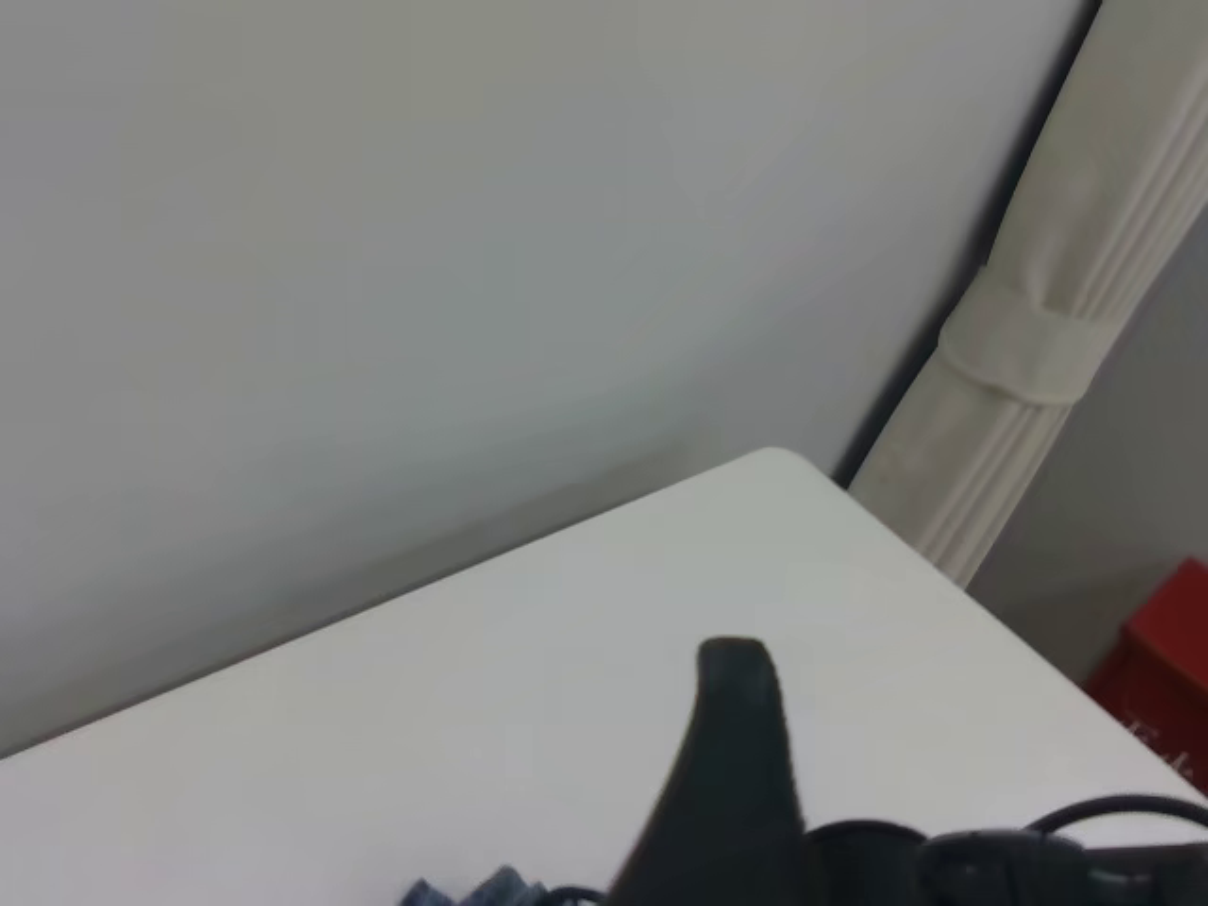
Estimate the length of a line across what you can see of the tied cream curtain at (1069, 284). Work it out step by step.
Actual size ≈ 16.0 cm
Opposite edges: (993, 245), (1129, 316)
Apparent size = √((1129 - 993)² + (316 - 245)²) = 153 px
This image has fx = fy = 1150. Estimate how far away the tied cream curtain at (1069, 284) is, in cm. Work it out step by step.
Depth = focal length × actual size / apparent size = 1150 × 16.0 / 153 = 120.3 cm
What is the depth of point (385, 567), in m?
0.84
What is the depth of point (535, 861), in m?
0.62
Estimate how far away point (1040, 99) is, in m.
1.13
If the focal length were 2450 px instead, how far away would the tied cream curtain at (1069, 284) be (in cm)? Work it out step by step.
Depth = focal length × actual size / apparent size = 2450 × 16.0 / 153 = 256.2 cm
